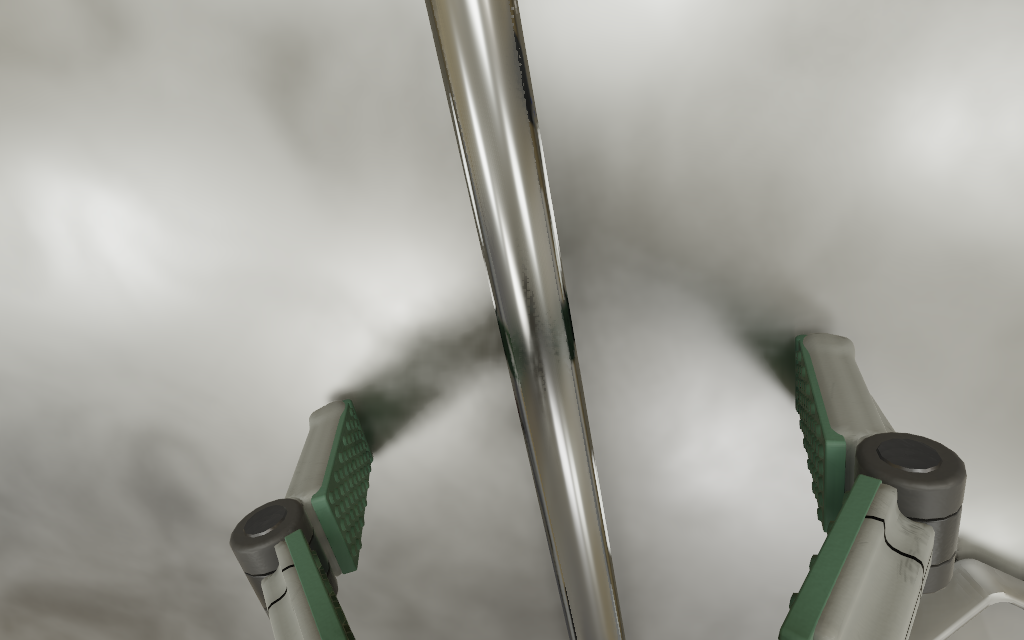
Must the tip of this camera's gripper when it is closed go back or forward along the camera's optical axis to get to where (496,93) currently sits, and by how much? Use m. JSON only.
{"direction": "back", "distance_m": 0.049}

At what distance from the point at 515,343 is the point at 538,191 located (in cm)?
3.9

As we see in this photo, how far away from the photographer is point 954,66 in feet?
0.37

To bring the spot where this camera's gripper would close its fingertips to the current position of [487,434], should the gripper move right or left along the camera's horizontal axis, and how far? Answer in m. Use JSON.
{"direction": "left", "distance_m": 0.024}

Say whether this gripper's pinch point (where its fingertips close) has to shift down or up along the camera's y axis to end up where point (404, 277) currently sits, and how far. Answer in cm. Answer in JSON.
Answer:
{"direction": "up", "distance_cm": 3.8}

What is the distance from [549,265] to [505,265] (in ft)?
0.04

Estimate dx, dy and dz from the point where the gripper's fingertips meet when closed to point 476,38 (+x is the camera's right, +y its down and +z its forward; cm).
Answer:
(-2.3, -8.4, -5.3)

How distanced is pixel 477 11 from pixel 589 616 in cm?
17.3

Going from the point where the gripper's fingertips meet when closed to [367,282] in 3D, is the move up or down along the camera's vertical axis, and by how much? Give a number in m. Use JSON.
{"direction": "up", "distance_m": 0.037}

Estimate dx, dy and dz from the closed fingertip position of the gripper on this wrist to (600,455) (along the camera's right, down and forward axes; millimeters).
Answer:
(13, 18, 7)

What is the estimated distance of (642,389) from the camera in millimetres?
152

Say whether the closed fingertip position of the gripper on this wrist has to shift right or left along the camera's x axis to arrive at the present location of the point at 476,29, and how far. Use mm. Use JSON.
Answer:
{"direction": "left", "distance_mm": 23}

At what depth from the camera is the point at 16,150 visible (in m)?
0.14

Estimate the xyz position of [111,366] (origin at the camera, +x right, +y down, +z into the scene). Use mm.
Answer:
(-134, 16, 167)

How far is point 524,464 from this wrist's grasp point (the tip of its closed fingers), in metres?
0.03

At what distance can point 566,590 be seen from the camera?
162mm

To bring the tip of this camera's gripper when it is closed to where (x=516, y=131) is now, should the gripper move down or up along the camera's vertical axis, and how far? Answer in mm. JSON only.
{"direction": "up", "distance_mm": 68}

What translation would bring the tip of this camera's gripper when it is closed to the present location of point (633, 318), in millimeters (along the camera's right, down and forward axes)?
(19, -26, -12)

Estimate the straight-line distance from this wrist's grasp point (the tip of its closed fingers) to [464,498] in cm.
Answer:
5.2

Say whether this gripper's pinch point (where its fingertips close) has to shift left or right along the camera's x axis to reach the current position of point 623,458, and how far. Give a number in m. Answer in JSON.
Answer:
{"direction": "right", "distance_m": 0.020}
